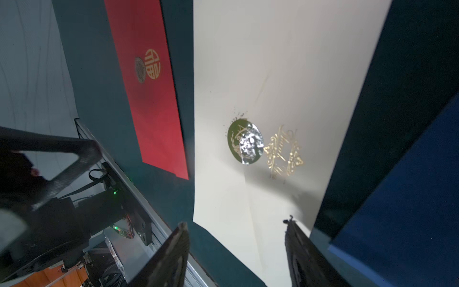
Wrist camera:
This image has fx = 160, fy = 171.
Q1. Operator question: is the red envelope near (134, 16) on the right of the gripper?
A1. no

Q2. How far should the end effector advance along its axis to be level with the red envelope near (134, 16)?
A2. 0.126 metres

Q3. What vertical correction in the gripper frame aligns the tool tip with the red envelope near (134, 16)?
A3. up: 0.119 metres

